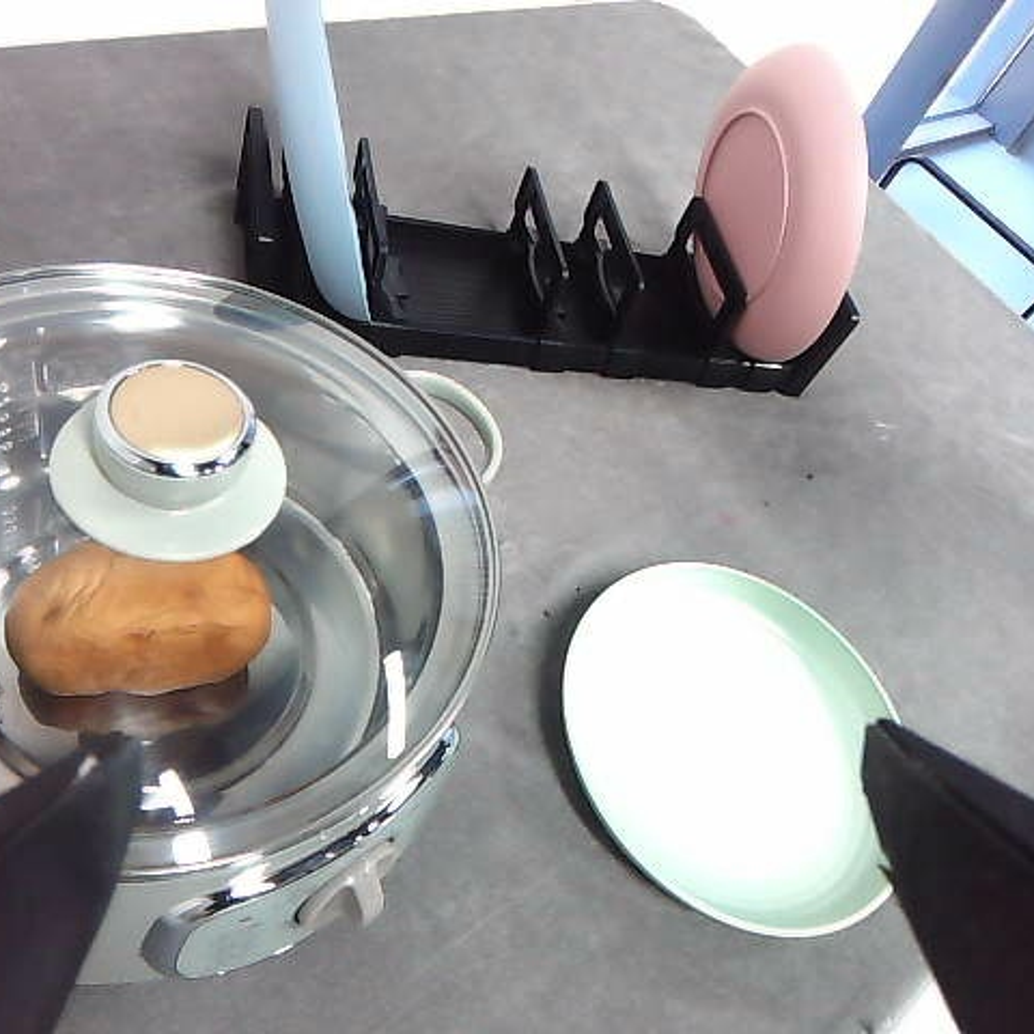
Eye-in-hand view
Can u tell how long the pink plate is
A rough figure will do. Around 18 centimetres, longest side.
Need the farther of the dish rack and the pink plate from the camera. The dish rack is further away.
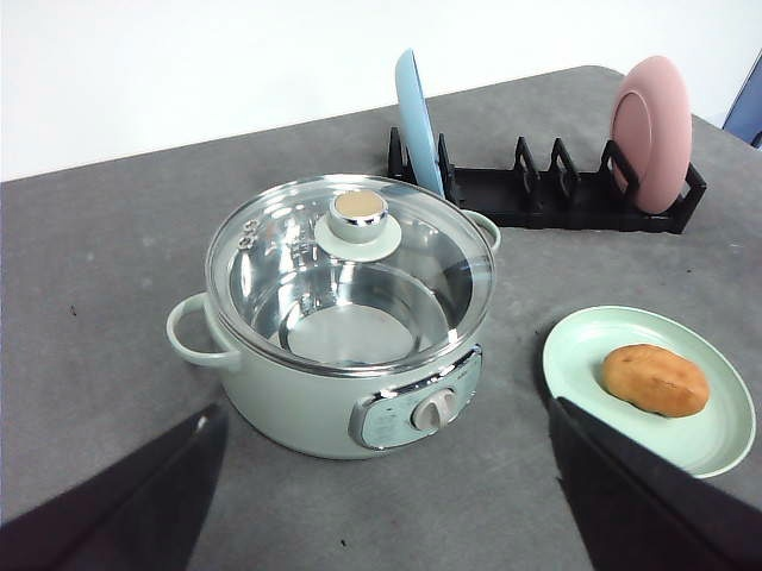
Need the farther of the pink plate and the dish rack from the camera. The dish rack is further away.
